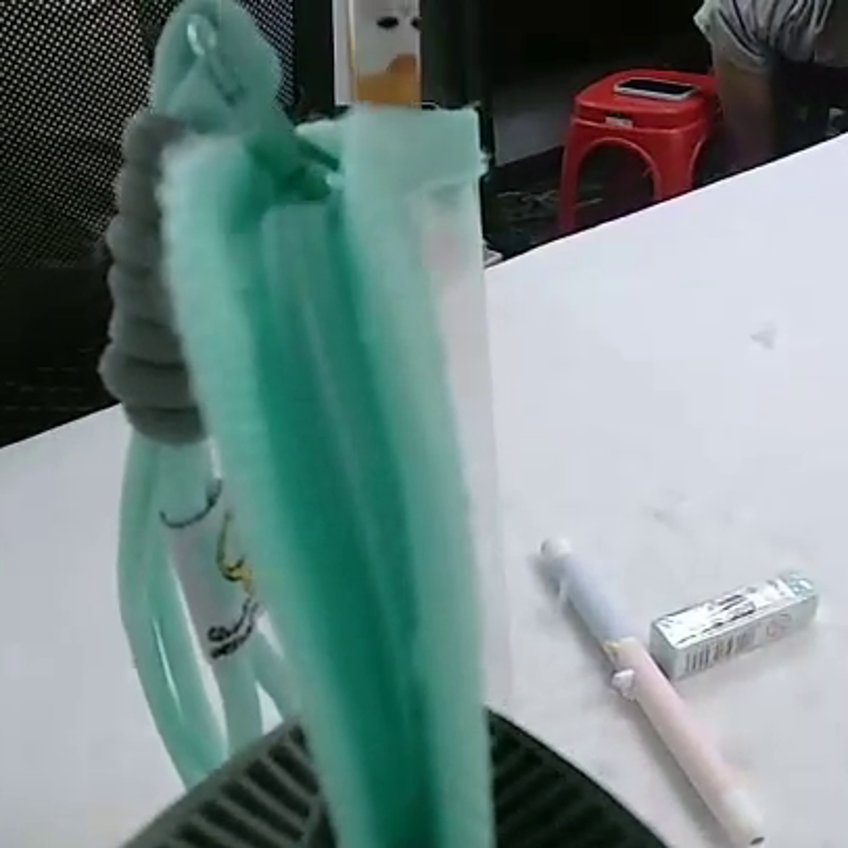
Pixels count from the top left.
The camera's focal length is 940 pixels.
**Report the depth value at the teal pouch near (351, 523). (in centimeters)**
8.8

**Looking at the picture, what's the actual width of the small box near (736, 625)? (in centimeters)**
2.1

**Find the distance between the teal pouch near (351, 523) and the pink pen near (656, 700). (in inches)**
9.4

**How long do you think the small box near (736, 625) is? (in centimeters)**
6.1

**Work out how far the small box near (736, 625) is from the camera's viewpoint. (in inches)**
12.7

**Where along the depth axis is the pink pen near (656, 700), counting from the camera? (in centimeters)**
30.7

